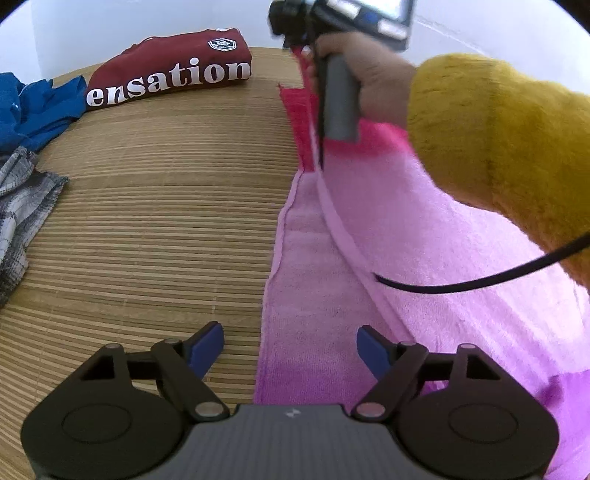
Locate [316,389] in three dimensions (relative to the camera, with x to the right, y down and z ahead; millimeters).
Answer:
(15, 75, 149)

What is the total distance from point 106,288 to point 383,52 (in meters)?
0.275

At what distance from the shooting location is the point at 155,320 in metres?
0.162

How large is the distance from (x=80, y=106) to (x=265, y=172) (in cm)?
34.8

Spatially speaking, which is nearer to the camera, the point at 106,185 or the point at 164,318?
the point at 164,318

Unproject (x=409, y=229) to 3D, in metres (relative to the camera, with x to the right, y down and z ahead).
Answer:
(0.105, -0.029, 0.227)

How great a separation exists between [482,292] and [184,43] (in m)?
0.515

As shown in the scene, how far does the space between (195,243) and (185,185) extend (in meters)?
0.069

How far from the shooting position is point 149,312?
0.164m

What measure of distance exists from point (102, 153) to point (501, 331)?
17.71 inches

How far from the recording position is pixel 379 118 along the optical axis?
0.191 metres

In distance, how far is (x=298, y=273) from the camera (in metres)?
0.192

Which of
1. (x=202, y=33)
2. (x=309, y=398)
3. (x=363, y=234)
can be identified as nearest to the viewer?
(x=309, y=398)

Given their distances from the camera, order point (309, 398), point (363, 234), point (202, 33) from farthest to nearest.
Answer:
point (202, 33), point (363, 234), point (309, 398)

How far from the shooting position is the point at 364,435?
0.050 meters

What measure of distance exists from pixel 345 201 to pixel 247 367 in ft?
0.529

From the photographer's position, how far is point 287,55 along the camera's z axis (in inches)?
18.70

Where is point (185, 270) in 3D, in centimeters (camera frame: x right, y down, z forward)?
(-7.4, 0.6, 18.5)

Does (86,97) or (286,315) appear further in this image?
(86,97)

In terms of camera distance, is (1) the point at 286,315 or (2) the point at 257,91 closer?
(1) the point at 286,315

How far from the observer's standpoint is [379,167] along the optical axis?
0.273 meters

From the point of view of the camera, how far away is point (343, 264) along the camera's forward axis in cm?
20.0

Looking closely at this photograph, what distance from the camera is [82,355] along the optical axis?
139mm
